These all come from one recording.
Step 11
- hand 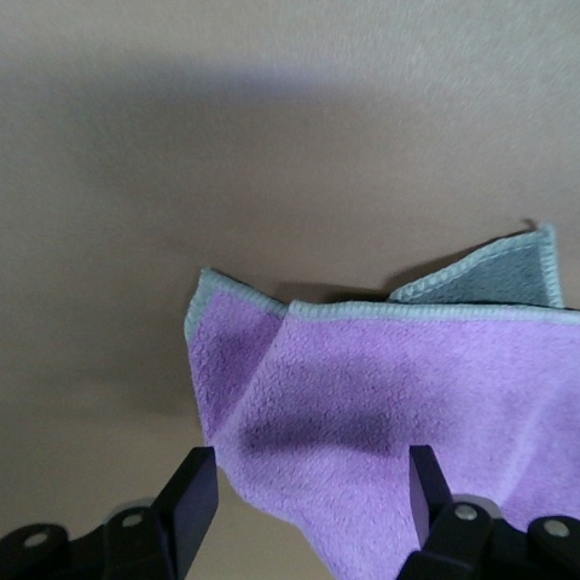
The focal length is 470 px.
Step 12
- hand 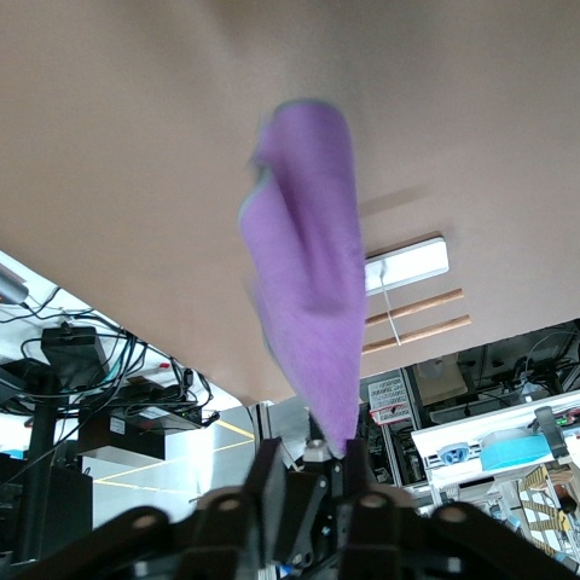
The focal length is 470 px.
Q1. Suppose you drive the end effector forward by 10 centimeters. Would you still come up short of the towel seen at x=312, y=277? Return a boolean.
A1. True

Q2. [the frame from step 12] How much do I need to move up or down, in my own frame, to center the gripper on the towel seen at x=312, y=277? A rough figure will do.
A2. 5 centimeters up.

